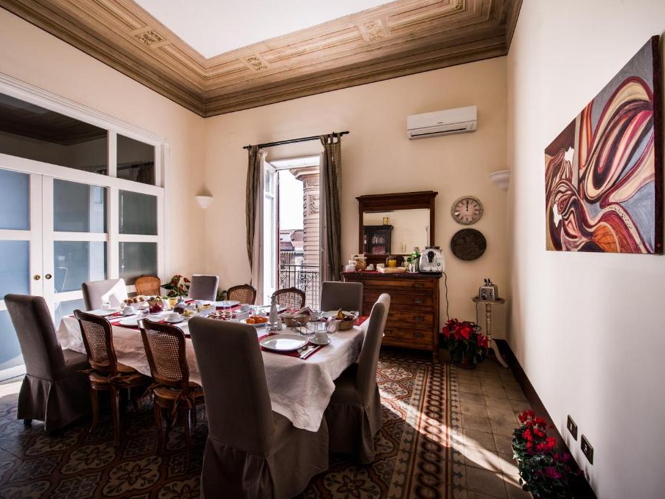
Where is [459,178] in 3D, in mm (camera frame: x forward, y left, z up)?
(3742, -1555, 870)

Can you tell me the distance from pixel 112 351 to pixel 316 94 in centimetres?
402

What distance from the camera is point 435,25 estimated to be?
3.44 metres

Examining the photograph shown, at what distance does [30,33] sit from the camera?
121 inches

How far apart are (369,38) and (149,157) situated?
3436 mm

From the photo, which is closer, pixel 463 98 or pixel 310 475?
pixel 310 475

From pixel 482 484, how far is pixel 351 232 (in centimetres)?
304

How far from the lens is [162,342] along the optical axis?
1.72 meters

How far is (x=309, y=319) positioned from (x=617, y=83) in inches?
76.7

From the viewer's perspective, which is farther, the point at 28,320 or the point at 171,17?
the point at 171,17

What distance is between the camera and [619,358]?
1197mm

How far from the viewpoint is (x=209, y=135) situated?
5.24 m

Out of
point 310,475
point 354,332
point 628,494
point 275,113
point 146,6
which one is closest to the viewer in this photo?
point 628,494

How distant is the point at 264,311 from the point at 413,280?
1.69 m

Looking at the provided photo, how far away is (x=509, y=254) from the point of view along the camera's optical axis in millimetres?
3426

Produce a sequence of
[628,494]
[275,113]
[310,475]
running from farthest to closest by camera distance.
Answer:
[275,113] > [310,475] > [628,494]

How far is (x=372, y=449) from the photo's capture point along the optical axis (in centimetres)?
183

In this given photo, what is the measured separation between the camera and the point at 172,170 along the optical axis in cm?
467

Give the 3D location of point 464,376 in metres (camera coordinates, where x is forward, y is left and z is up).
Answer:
(3.06, -1.32, -1.27)

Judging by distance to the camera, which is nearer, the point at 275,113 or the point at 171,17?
the point at 171,17

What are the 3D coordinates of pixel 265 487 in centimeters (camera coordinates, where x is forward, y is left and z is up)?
(141, 31, -110)

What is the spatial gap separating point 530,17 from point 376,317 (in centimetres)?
273

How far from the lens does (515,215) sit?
3.10 meters
